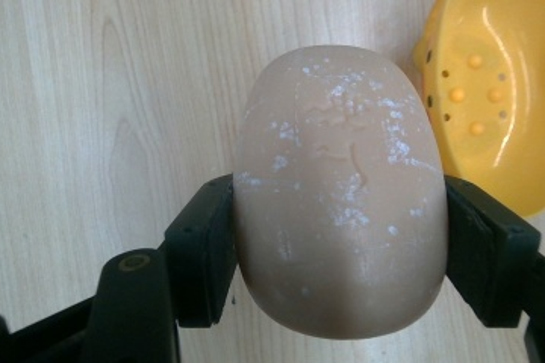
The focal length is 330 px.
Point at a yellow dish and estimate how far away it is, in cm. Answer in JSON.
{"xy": [504, 53], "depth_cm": 18.8}
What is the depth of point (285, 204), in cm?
7.5
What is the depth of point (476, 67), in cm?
18.7
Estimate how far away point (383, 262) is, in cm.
7.2
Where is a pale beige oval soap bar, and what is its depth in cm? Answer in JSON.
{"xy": [339, 195], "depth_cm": 7.2}
